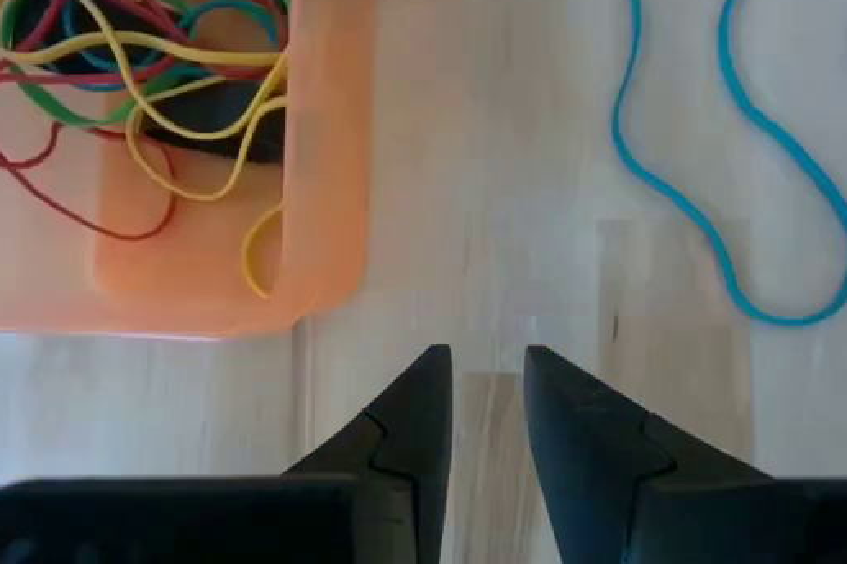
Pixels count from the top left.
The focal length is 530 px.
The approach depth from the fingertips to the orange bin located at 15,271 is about 9.9 centimetres.
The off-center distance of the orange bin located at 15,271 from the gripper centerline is 17.9 centimetres left.
